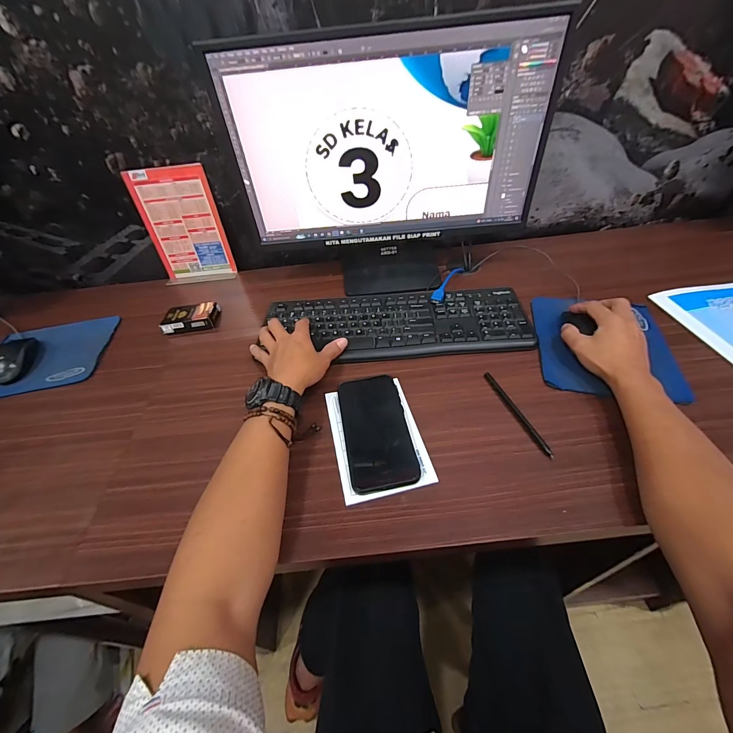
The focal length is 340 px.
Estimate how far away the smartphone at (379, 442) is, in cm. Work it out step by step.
Edge pixels: (367, 378), (388, 490)
Actual size parallel to the image plane: about 14.2 cm
Size in pixels = sqrt((388 - 367)^2 + (490 - 378)^2) = 114 px
Distance from the camera = focal length * actual size / size in pixels = 340 * 14.2 / 114 = 42.4 cm
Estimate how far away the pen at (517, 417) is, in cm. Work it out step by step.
Edge pixels: (484, 373), (552, 459)
Actual size parallel to the image plane: about 14.0 cm
Size in pixels = sqrt((552 - 484)^2 + (459 - 373)^2) = 110 px
Distance from the camera = focal length * actual size / size in pixels = 340 * 14.0 / 110 = 43.3 cm
